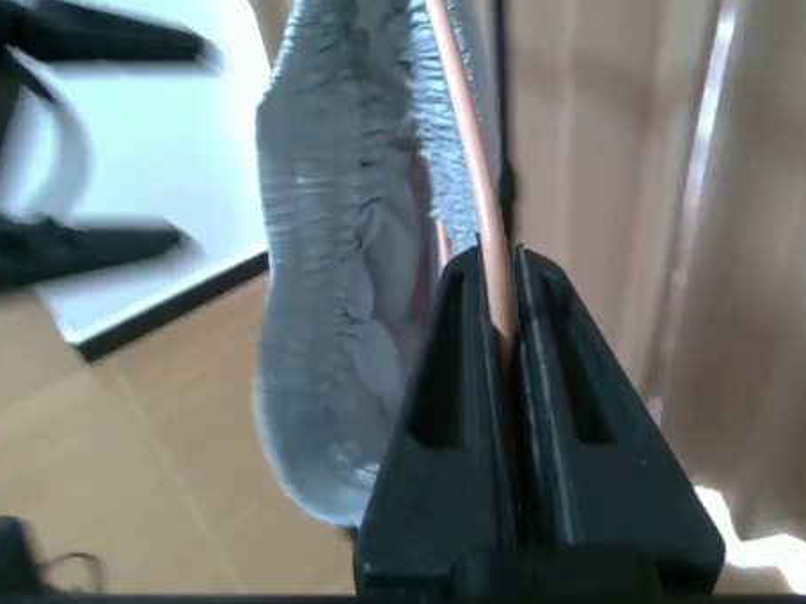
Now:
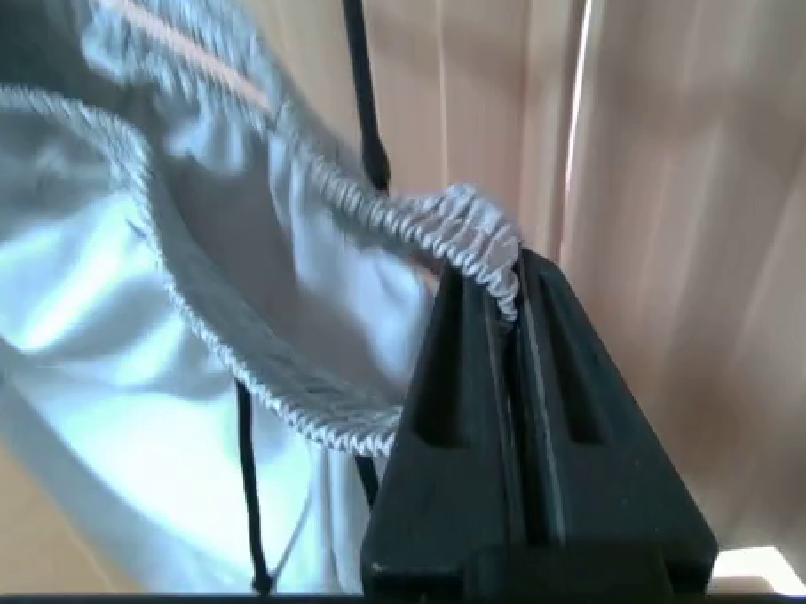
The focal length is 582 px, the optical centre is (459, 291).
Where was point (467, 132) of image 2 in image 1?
[590, 157]
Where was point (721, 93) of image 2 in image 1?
out of view
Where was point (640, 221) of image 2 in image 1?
[765, 250]
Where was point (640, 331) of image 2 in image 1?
[758, 363]
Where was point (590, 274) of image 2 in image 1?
[708, 302]
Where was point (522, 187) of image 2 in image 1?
[642, 212]
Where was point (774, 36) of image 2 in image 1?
out of view
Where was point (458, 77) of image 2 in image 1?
[585, 104]
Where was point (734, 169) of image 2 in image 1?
out of view
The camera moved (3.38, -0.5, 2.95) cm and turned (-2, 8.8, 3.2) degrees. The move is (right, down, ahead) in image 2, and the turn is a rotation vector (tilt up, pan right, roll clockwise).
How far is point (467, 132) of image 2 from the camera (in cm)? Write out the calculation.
Same point in image 1: (590, 157)
Lens distortion: small
With the camera's turn undone = (590, 157) rotated by (2, -8.8, -3.2) degrees = (491, 134)
Parallax in x = 491 - 467 = 24 px
Pixels from centre = 491 - 459 = 32 px
Depth = (focal length * move right - pixels from centre * move ahead) / parallax = (582 * 3.38 - 32 * 2.95) / 24 = (1967.16 - 94.4) / 24 = 1872.76 / 24 = 78.0 cm
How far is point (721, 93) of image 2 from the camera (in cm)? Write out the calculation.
Same point in image 1: out of view, so can't triangulate
Depth ≈ 59.2 cm
